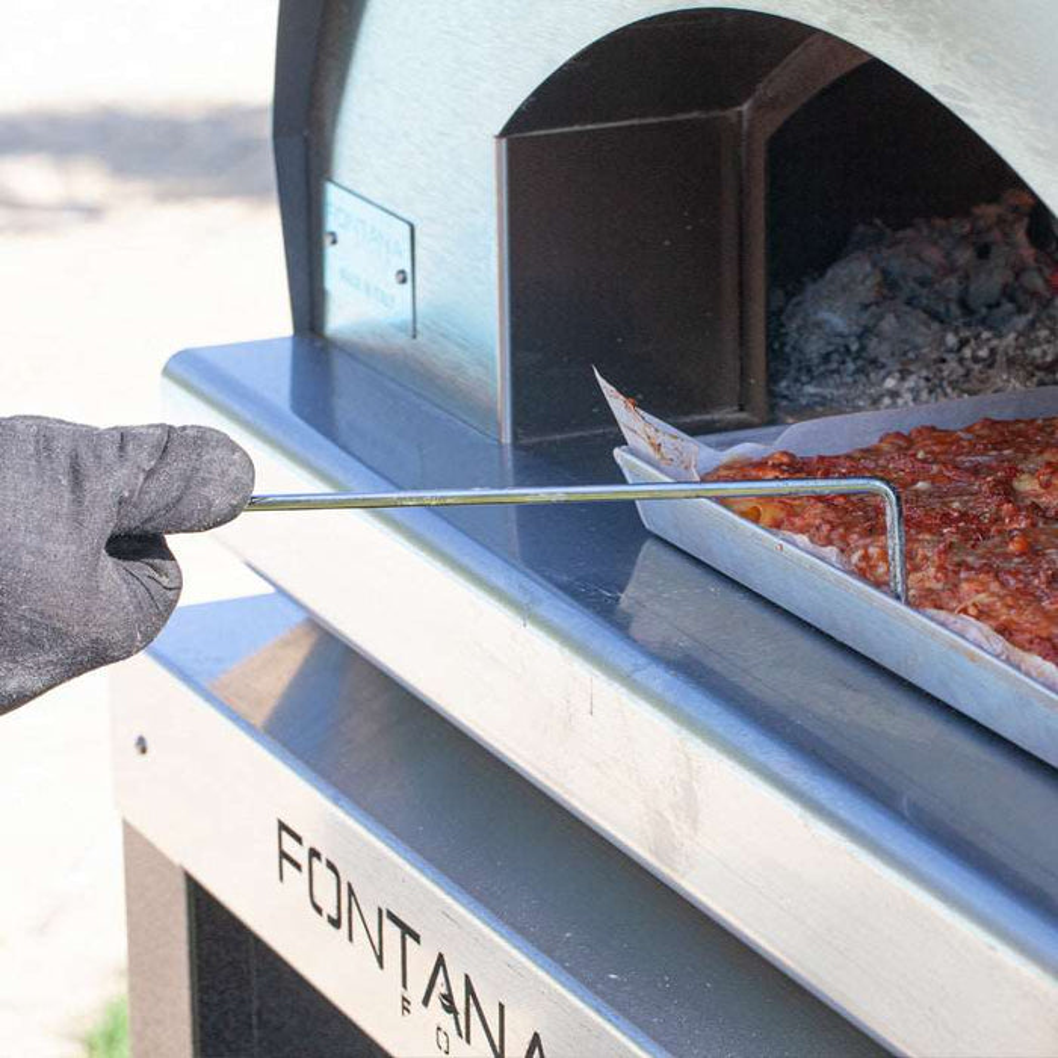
**Question:** What distance separates the metal poker tool from the camera (metres)? Digits only.
**Answer:** 1.3

**Question:** Depth reading at the spot at <605, 203> (metres)? Digits only.
**Answer:** 1.5

**Question:** If I'm looking through this camera, how far away is the spot at <275, 643> (metres)? Digits only.
**Answer:** 1.7

**Question:** Compute the depth of the spot at <213, 869> in camera coordinates. Use metres. Digits only.
**Answer:** 1.6

**Question:** Checking: how far is the spot at <1025, 259> from my camera right now (metres)? Digits only.
**Answer:** 1.6

**Question:** Between the metal poker tool at <618, 496> and the spot at <275, 643>, how far is it (metres)? Digits only.
**Answer:** 0.5

